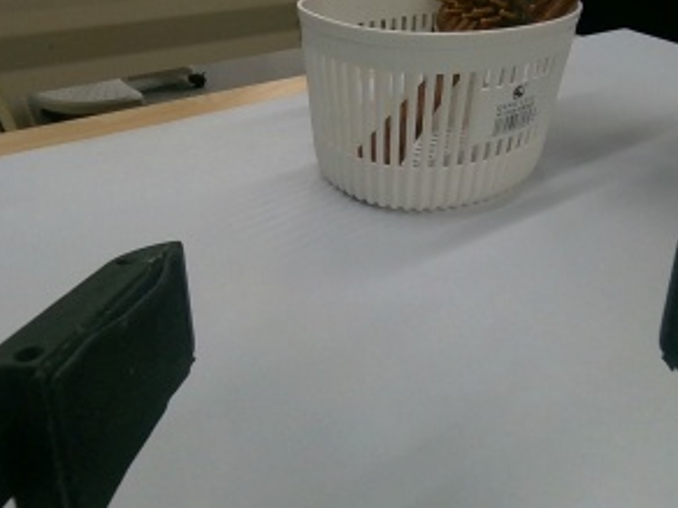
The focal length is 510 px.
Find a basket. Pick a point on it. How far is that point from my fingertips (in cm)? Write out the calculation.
Where the fingertips would meet: pixel (415, 263), depth ≈ 11.4 cm
Basket: pixel (426, 126), depth ≈ 25.3 cm
Forward = object depth - fingertip depth = 25.3 - 11.4 = 13.9 cm
Right of the fingertips ≈ 1.7 cm
Down from the fingertips ≈ -6.0 cm
Straight-line distance = √(forward² + right² + down²) = √(13.9² + 1.7² + (-6.0)²) = 15.2 cm
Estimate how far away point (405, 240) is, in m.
0.269
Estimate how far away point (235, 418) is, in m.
0.182
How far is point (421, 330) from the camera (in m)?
0.217
